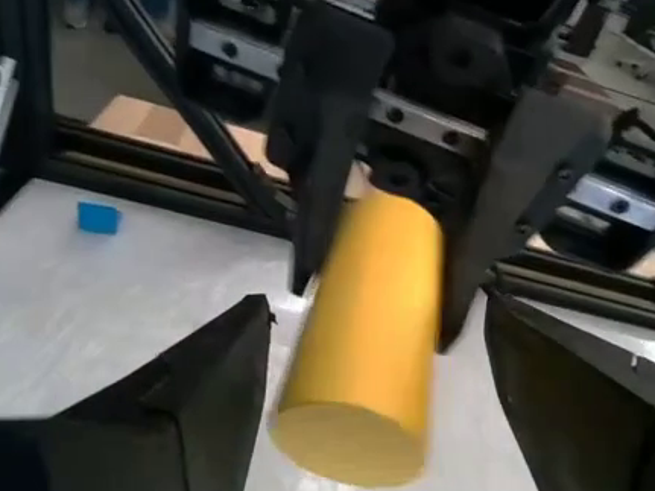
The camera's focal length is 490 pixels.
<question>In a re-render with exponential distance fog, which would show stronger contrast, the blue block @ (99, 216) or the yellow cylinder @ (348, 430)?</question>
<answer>The yellow cylinder</answer>
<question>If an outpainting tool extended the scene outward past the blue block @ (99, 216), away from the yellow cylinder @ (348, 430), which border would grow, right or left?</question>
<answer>Left</answer>
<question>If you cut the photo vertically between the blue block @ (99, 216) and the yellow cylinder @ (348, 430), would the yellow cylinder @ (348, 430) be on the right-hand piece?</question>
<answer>Yes</answer>
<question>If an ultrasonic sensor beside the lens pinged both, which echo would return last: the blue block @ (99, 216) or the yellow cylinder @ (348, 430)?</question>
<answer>The blue block</answer>
